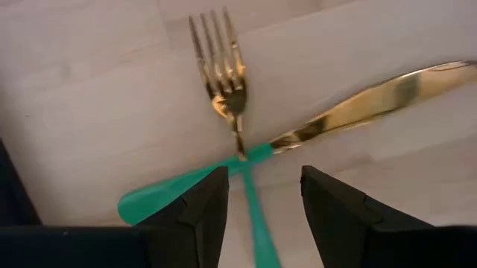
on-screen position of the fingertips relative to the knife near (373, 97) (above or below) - Below.
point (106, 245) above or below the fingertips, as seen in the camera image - Below.
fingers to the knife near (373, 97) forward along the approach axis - 0.044 m.
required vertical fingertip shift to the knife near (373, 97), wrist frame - Up 0.029 m.
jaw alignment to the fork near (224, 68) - Left 0.019 m, up 0.045 m.
